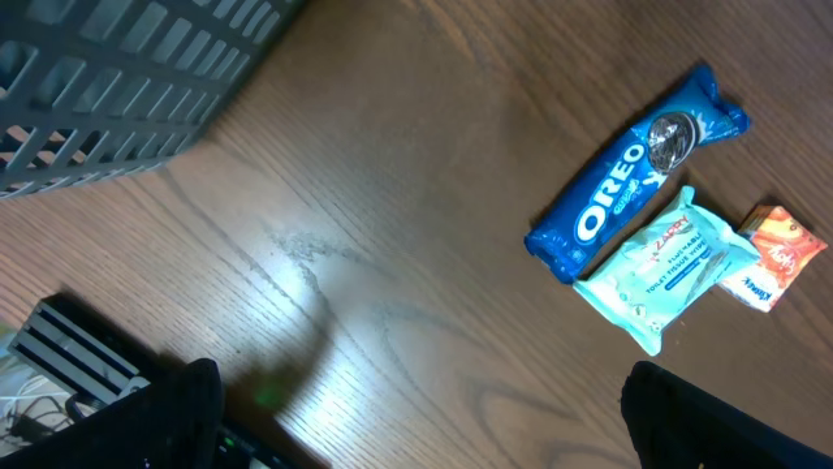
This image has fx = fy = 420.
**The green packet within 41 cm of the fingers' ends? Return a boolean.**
true

